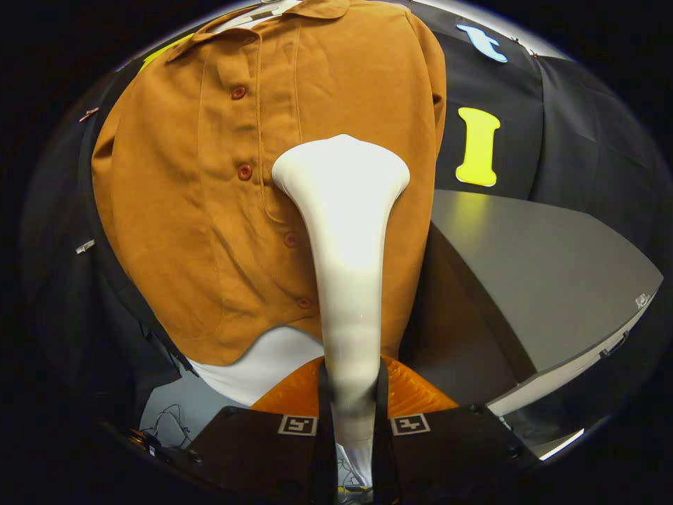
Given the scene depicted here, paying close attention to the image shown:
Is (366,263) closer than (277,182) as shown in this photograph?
Yes

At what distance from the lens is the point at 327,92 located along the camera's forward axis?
15.0cm

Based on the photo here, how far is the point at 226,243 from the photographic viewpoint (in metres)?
0.205

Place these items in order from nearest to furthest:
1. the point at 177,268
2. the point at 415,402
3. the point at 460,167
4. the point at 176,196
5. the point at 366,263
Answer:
the point at 415,402 → the point at 366,263 → the point at 176,196 → the point at 177,268 → the point at 460,167

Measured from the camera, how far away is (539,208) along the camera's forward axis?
0.857ft

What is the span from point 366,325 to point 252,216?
5.75 inches

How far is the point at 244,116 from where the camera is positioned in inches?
6.10

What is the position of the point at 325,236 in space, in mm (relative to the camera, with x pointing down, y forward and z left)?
(-11, 127, 6)

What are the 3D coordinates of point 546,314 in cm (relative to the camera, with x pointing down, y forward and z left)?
(3.6, 7.7, -10.8)

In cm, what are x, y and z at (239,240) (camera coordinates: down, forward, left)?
(-1.3, 20.3, 9.2)

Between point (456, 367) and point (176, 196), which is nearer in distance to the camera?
point (456, 367)

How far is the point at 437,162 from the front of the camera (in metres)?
0.571

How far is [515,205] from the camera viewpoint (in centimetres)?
26.5

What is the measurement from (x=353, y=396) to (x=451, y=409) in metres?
0.058

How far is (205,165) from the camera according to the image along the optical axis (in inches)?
6.86

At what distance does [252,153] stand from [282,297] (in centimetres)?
15.8

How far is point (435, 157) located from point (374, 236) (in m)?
0.122

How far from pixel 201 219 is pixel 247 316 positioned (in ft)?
0.415

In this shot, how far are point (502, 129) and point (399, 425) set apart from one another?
0.867m

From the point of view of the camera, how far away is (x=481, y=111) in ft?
1.537

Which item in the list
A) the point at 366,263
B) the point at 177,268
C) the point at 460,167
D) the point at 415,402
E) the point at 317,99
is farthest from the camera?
the point at 460,167

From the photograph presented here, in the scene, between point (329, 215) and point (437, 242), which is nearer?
point (329, 215)

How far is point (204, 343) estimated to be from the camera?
0.243m
